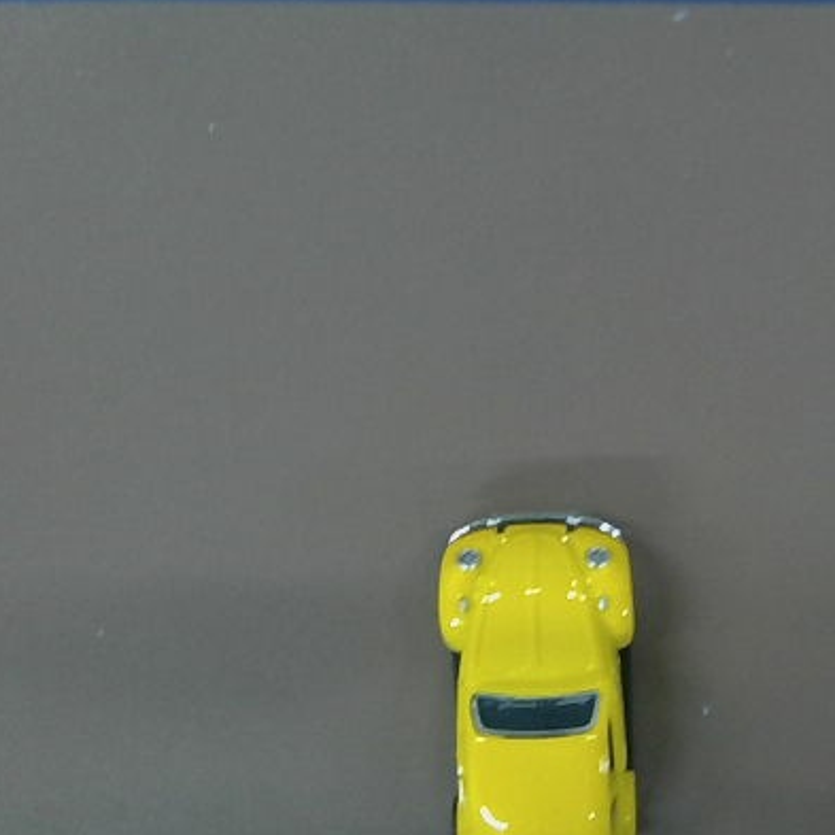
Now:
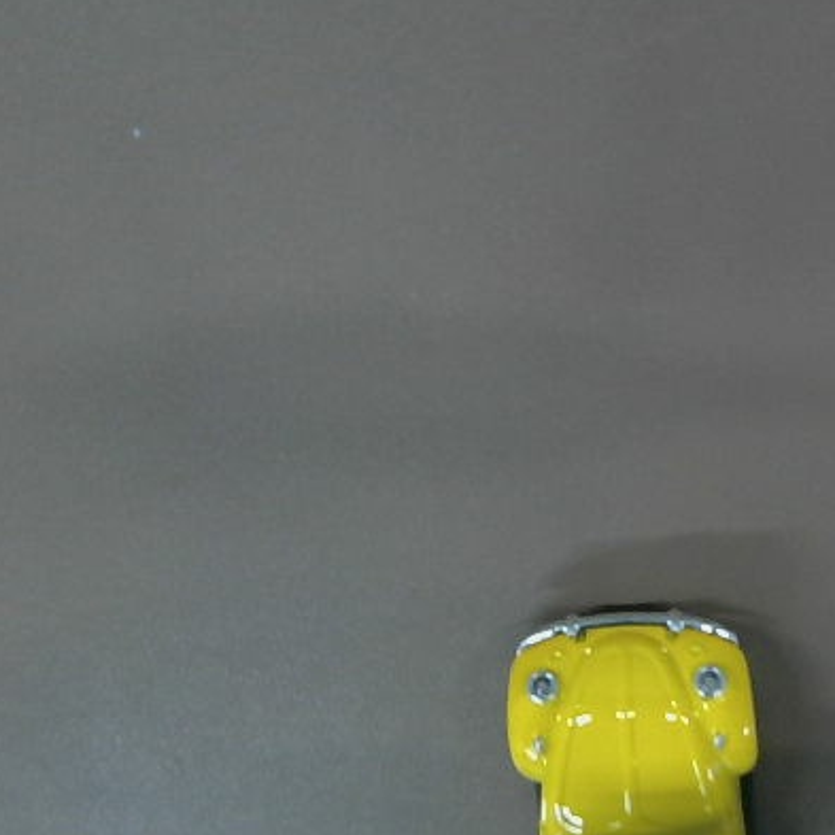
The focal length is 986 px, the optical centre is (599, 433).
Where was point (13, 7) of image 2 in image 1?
[140, 26]
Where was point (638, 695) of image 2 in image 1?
[543, 570]
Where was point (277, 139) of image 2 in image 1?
[312, 131]
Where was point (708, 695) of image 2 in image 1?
[596, 566]
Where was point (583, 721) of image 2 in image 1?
[495, 597]
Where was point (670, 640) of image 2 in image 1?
[569, 532]
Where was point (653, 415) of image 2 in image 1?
[566, 355]
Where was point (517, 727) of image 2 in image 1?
[446, 593]
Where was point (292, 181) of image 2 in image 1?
[319, 161]
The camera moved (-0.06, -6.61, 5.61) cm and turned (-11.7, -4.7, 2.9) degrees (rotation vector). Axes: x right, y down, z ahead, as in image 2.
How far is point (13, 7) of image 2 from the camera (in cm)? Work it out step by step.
In image 1: (140, 26)
Lens distortion: small
With the camera's turn undone = (140, 26) rotated by (11.7, 4.7, -2.9) degrees = (164, -189)
Parallax in y = -189 - 7 = -196 px
Pixels from centre = -189 - 433 = -622 px
Depth = (focal length * move down - pixels from centre * move ahead) / parallax = (986 * (-6.61) - (-622) * 5.61) / (-196) = (-6517.46 - (-3489.42)) / (-196) = -3028.04 / (-196) = 15.4 cm
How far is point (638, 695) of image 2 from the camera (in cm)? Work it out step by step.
In image 1: (543, 570)
Lens distortion: small
With the camera's turn undone = (543, 570) rotated by (11.7, 4.7, -2.9) degrees = (626, 368)
Parallax in y = 368 - 695 = -327 px
Pixels from centre = 368 - 433 = -65 px
Depth = (focal length * move down - pixels from centre * move ahead) / parallax = (986 * (-6.61) - (-65) * 5.61) / (-327) = (-6517.46 - (-364.65)) / (-327) = -6152.81 / (-327) = 18.8 cm
